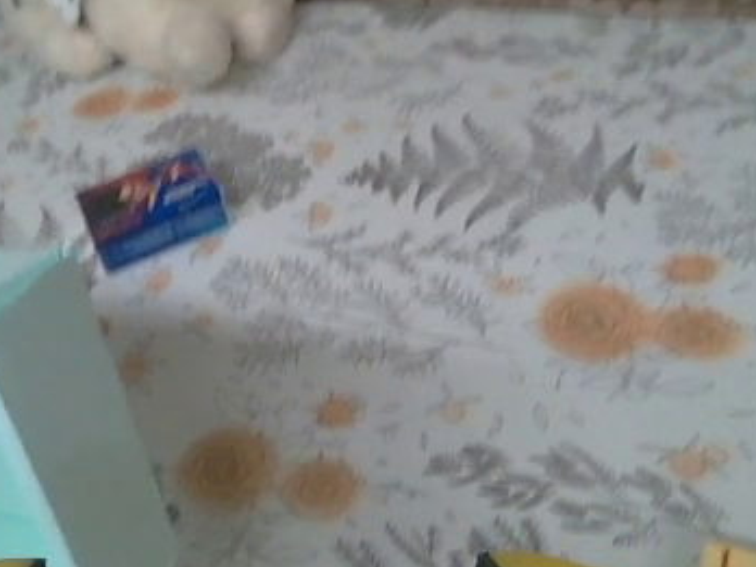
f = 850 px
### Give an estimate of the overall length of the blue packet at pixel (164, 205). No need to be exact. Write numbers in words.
Seven centimetres.

